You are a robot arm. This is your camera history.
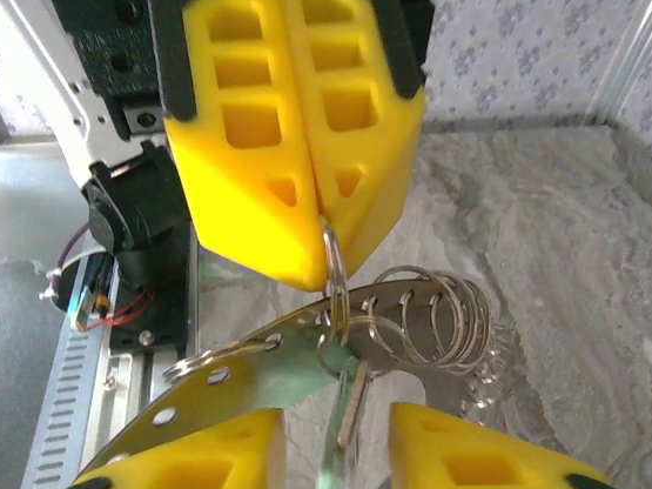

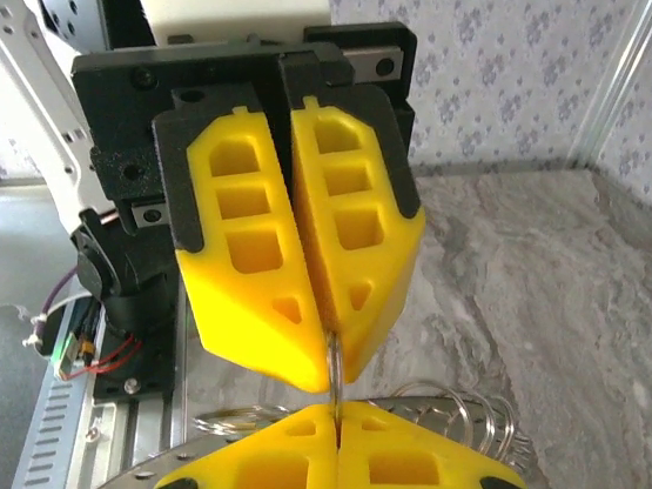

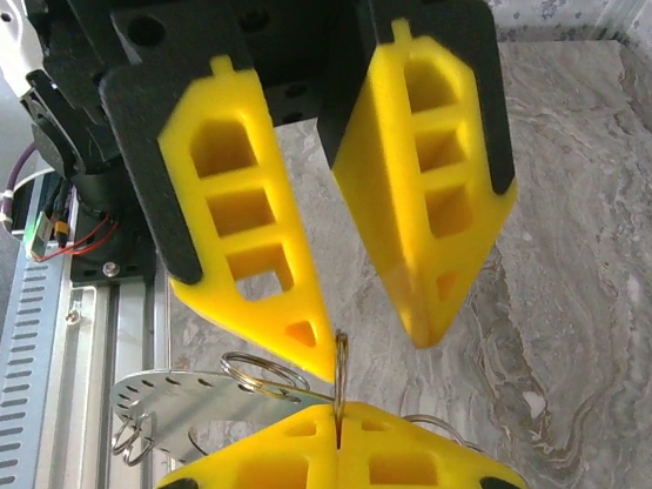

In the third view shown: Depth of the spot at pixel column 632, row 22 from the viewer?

75.2 centimetres or so.

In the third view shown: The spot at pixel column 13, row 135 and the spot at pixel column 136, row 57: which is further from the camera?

The spot at pixel column 13, row 135 is farther.

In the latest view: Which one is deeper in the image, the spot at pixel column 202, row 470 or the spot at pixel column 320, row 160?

The spot at pixel column 320, row 160, by depth.

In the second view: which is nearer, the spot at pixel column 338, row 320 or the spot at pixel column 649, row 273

The spot at pixel column 338, row 320, I think.

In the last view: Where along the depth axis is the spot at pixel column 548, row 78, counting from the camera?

The camera is 65.8 centimetres from the spot at pixel column 548, row 78.

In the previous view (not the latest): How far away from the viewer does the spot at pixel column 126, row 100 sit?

The camera is 12.1 centimetres from the spot at pixel column 126, row 100.

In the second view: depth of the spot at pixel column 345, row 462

Estimated at 6.8 centimetres.

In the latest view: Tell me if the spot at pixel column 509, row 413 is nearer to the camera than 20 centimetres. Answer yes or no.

No

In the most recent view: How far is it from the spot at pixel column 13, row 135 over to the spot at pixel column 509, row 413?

Around 56.6 centimetres, point to point.

